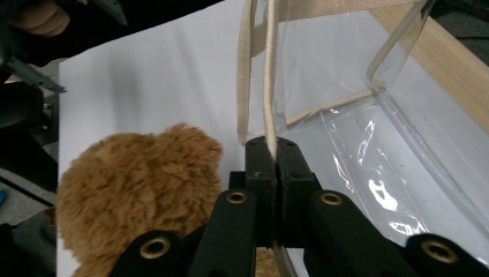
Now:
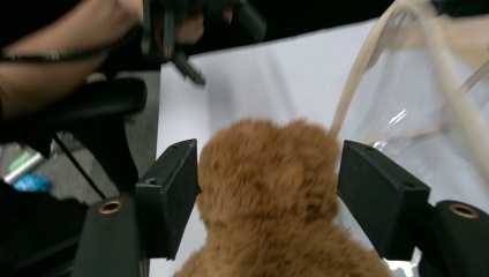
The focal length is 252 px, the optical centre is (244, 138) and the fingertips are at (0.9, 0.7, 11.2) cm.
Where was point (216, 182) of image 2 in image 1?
[66, 224]
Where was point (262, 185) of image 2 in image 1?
[110, 221]
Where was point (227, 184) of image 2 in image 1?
[74, 225]
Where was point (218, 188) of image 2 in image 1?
[69, 229]
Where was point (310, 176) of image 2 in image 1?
[171, 198]
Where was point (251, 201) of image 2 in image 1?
[101, 241]
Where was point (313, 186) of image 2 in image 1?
[174, 209]
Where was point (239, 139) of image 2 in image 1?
[88, 170]
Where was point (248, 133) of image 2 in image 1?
[102, 159]
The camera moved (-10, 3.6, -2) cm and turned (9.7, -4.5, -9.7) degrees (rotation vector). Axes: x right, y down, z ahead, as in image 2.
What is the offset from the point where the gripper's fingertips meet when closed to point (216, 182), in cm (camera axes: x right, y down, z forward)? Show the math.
Match in image 1: (66, 224)
Lens distortion: small
With the camera's turn undone = (66, 224) rotated by (-9.7, 4.5, 9.7) degrees = (69, 238)
Shift in x = 69 − 216 = -147 px
Pixels from centre = 69 − 244 = -175 px
Depth = (focal length × move right − pixels from centre × move ahead) / shift = (252 × (-10) − (-175) × (-2)) / (-147) = (-2520 − 350) / (-147) = -2870 / (-147) = 19.5 cm
Right of the camera = (x − centre x) × depth / focal length = (216 − 244) × 19.5 / 252 = -2.2 cm
Down from the camera = (y − centre y) × depth / focal length = (182 − 138) × 19.5 / 252 = 3.4 cm
Offset = (right, down, depth) − fingertips = (-2.2, 3.4, 19.5) − (0.9, 0.7, 11.2) = (-3.1, 2.7, 8.3) cm
Between the fingers? no
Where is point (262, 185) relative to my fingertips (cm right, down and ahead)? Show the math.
Match in image 1: (110, 221)
Lens distortion: small
With the camera's turn undone = (110, 221) rotated by (-9.7, 4.5, 9.7) degrees = (111, 243)
Shift in x = 111 − 262 = -151 px
Pixels from centre = 111 − 244 = -133 px
Depth = (focal length × move right − pixels from centre × move ahead) / shift = (252 × (-10) − (-133) × (-2)) / (-151) = (-2520 − 266) / (-151) = -2786 / (-151) = 18.5 cm
Right of the camera = (x − centre x) × depth / focal length = (262 − 244) × 18.5 / 252 = 1.3 cm
Down from the camera = (y − centre y) × depth / focal length = (185 − 138) × 18.5 / 252 = 3.5 cm
Offset = (right, down, depth) − fingertips = (1.3, 3.5, 18.5) − (0.9, 0.7, 11.2) = (0.4, 2.8, 7.3) cm
Between the fingers? no
